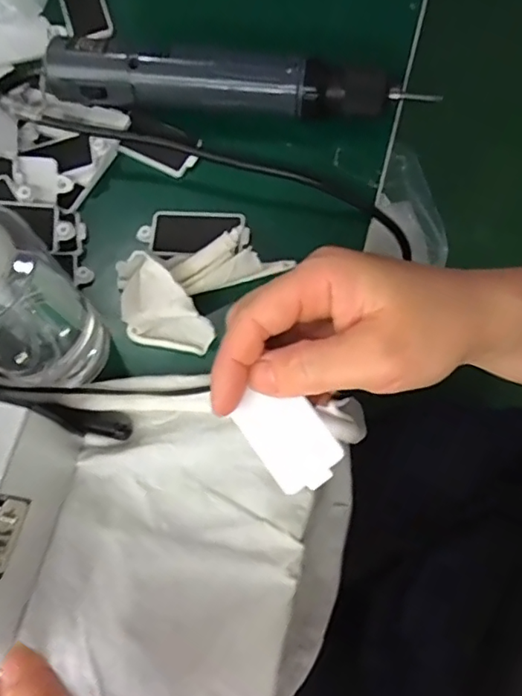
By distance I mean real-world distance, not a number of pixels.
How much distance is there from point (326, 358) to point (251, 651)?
0.17 meters

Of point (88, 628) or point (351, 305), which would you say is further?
point (88, 628)

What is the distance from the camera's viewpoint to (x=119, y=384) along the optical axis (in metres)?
0.33

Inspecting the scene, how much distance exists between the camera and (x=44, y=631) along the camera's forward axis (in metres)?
0.29

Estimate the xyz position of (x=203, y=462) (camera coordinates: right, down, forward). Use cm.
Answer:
(-3.3, 6.6, 32.1)

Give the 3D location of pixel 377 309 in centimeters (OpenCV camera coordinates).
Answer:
(4.8, -1.6, 23.1)

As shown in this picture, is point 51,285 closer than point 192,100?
Yes

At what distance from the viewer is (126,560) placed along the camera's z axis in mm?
303

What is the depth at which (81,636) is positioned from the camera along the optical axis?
0.29 m

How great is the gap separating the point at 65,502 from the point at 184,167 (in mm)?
229

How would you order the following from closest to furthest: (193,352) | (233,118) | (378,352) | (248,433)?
(378,352) < (248,433) < (193,352) < (233,118)

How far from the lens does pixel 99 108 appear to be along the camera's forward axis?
396 millimetres

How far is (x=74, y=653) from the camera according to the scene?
0.29 m

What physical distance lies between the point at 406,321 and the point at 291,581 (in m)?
0.16

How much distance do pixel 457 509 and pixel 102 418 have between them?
0.791 feet

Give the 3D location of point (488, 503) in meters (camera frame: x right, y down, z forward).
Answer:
(0.148, 0.101, 0.362)

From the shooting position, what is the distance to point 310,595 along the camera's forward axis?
1.255ft

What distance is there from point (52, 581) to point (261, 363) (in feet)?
0.58

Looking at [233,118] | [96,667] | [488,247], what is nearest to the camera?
[96,667]

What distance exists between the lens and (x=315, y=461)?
250 millimetres

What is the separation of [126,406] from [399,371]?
0.547ft

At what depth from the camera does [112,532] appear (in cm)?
30.8

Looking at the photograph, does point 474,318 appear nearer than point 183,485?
Yes
